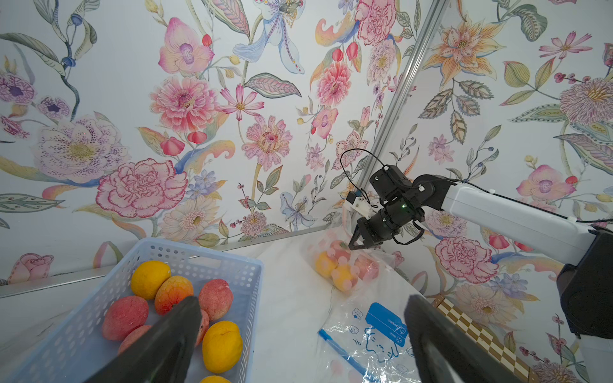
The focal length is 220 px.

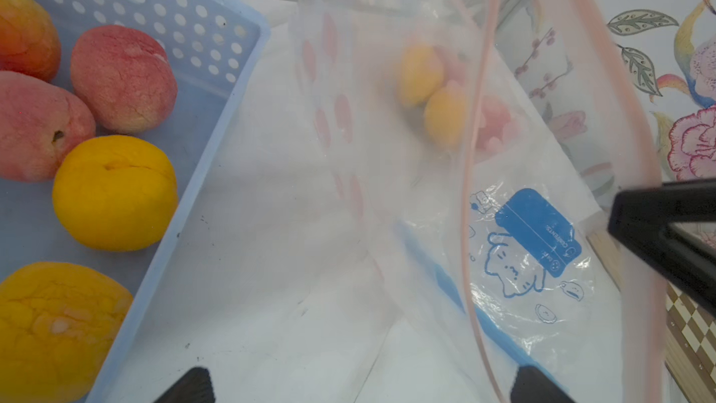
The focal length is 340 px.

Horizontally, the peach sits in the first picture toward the left.
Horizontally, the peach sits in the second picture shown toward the left.
